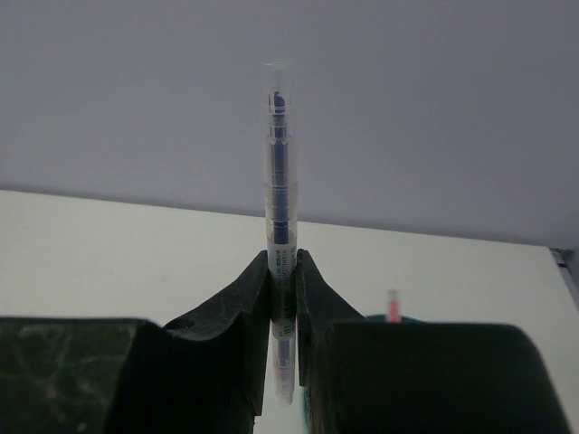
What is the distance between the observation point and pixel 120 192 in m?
0.612

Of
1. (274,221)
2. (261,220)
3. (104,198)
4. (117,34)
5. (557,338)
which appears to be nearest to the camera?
(274,221)

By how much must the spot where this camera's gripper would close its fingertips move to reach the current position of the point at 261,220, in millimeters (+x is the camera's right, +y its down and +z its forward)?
(-52, -10, 420)

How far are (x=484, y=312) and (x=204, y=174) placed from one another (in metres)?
0.431

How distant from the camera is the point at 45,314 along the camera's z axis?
17.41 inches

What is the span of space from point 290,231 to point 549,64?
0.396 metres

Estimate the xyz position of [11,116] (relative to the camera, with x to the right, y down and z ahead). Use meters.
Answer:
(-0.445, -0.153, 0.545)

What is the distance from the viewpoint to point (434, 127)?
17.04 inches

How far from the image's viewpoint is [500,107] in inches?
15.81

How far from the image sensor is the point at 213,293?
462 millimetres

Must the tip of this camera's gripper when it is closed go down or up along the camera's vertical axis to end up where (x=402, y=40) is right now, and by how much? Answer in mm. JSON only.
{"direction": "up", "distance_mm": 205}

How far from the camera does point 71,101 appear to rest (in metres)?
0.506

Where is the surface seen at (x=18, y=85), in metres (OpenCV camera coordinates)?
(-0.401, -0.185, 0.505)

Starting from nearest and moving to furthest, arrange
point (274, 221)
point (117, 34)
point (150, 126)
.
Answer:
1. point (274, 221)
2. point (117, 34)
3. point (150, 126)

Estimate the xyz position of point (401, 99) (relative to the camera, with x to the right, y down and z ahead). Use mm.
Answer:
(123, -135, 418)

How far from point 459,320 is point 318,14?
0.383m

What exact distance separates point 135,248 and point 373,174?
36.5 centimetres

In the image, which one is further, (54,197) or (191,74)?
(54,197)

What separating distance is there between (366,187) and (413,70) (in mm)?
172

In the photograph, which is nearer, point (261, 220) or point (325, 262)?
point (325, 262)

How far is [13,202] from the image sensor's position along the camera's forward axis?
2.040ft

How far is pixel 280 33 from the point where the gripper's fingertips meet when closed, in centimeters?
33.0

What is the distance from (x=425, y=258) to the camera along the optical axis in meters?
0.499

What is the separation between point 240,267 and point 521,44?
0.418m

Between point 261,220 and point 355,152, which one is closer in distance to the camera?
point 355,152

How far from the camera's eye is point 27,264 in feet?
1.666

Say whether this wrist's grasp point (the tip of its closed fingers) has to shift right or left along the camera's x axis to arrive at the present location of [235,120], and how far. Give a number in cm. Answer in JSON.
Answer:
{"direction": "left", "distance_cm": 7.7}
